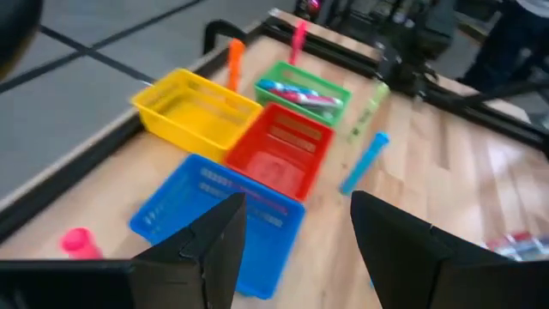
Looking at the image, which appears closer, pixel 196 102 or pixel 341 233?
pixel 341 233

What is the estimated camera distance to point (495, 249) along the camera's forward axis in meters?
0.41

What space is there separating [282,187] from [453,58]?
3.26 meters

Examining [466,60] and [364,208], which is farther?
[466,60]

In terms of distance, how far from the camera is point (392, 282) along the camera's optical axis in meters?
0.08

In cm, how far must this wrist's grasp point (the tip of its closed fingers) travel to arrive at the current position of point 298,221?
20.6

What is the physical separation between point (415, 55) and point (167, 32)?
7.073ft

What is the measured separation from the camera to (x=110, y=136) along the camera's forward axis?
1.231 ft

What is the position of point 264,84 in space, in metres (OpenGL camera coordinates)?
(-0.019, 0.121, -0.463)

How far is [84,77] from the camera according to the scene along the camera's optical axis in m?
1.69

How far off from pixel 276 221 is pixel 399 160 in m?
0.28

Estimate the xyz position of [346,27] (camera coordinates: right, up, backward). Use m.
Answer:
(0.645, 1.200, -2.551)

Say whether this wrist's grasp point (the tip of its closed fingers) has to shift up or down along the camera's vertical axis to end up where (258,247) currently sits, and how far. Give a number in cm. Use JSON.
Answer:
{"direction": "down", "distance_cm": 9.0}

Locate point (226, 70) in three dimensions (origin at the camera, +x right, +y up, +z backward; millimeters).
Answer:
(-101, 177, -568)

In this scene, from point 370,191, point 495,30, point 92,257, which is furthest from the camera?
point 495,30

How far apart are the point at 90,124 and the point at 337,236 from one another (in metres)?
1.56

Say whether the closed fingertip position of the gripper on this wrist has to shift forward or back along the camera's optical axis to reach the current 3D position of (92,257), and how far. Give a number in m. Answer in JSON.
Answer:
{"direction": "forward", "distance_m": 0.093}

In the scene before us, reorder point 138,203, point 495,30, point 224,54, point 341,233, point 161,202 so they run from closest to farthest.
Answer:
point 161,202
point 138,203
point 341,233
point 224,54
point 495,30

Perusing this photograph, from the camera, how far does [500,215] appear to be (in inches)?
18.38

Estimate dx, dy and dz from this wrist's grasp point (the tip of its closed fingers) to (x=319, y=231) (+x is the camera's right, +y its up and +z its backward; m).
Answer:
(0.048, -0.080, -0.261)

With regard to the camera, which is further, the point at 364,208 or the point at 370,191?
the point at 370,191

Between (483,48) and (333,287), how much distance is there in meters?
2.30

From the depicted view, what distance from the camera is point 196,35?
90.14 inches

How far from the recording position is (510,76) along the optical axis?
1.81 m

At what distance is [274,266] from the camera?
280 mm

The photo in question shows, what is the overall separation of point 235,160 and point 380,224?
30.6 centimetres

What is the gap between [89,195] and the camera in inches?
13.06
